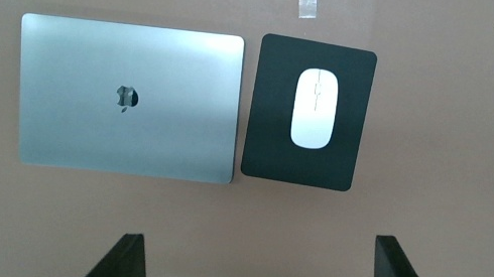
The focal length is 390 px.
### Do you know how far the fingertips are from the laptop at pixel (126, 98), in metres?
0.433

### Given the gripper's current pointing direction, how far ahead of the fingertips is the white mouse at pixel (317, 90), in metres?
0.389

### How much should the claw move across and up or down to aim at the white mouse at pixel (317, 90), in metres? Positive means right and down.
[0.054, -0.038]

